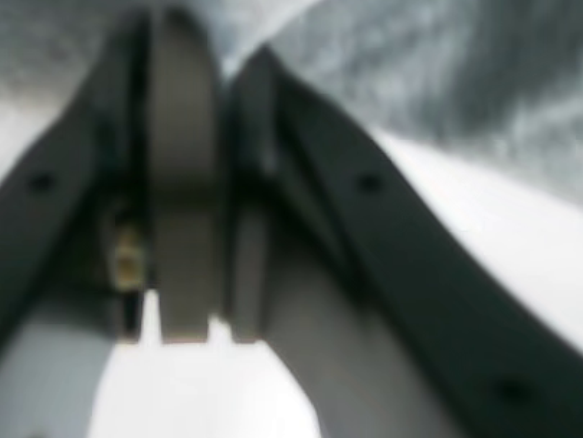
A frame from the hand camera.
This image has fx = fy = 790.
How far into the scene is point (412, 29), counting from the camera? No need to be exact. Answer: ~16 centimetres.
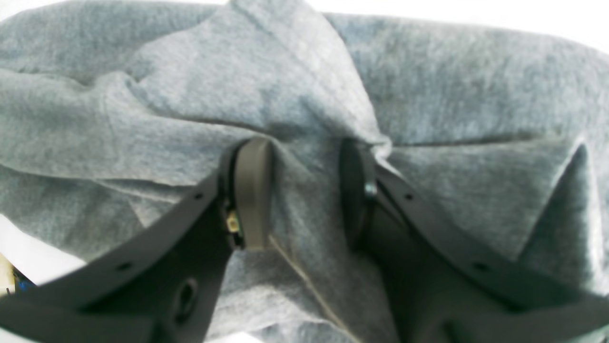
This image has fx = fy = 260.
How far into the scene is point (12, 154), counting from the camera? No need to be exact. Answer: ~12 centimetres.
